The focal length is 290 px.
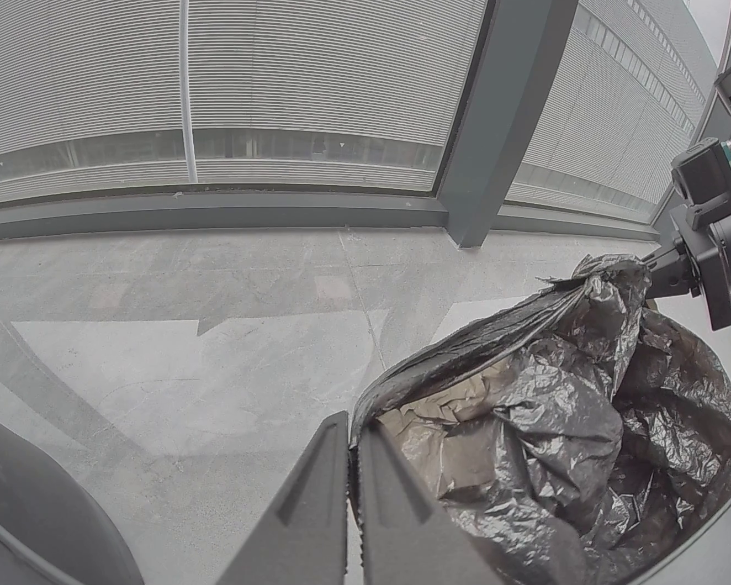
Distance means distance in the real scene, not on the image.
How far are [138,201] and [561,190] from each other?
3.811 ft

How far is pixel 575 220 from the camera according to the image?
0.834m

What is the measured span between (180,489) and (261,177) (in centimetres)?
54.5

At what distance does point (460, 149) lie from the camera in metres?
0.572

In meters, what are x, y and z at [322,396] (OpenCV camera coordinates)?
(-0.050, 0.124, 0.329)

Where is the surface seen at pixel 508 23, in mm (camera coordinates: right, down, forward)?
(274, -482, 357)

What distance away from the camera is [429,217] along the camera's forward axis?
0.642 metres

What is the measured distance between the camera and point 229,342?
1.147 ft

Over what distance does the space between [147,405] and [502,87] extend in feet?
2.402

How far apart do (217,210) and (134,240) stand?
0.174 metres

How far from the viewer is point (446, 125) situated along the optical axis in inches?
22.17

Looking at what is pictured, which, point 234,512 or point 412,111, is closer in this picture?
point 234,512

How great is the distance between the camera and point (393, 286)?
0.493 meters

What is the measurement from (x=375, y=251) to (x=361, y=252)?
0.030 meters

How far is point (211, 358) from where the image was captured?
0.327m

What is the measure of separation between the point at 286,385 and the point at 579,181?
105.1 centimetres

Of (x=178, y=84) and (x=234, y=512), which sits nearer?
(x=234, y=512)

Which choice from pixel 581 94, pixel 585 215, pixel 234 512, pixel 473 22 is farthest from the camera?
pixel 585 215

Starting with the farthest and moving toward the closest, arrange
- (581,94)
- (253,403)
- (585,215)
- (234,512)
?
(585,215) → (581,94) → (253,403) → (234,512)

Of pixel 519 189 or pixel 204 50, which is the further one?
pixel 519 189

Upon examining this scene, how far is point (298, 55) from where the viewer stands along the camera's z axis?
38.8 cm

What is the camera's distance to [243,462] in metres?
0.255

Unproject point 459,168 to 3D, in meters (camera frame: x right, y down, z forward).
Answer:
(0.213, -0.271, 0.587)
